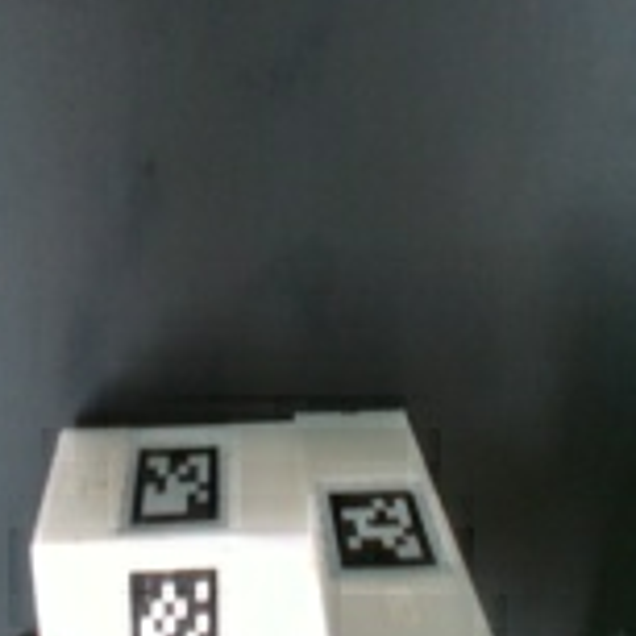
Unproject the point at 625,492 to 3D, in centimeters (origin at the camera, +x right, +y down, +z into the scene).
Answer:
(8.8, 2.8, 19.3)

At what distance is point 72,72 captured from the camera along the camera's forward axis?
15.3cm

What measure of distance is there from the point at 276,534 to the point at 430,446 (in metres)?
0.06

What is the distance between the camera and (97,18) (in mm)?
152

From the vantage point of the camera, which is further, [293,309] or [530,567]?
[530,567]

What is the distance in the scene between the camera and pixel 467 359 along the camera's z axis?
0.588 ft

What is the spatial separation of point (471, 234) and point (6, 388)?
0.400ft

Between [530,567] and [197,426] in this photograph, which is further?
[530,567]

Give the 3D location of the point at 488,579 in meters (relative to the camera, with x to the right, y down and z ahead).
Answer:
(0.049, 0.043, 0.192)

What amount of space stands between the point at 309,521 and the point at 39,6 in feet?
0.30

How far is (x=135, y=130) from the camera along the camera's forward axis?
157mm

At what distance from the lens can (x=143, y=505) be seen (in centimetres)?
14.9

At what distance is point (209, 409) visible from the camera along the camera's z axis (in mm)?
172

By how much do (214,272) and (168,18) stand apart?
36 mm

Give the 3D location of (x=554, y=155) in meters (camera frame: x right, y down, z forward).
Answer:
(0.060, -0.023, 0.173)

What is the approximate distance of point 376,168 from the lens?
0.17 m

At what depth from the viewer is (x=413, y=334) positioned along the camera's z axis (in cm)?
17.6

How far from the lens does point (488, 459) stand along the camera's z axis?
0.609ft

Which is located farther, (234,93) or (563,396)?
(563,396)

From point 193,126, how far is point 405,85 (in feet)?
0.17

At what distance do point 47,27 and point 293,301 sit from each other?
6.9 centimetres
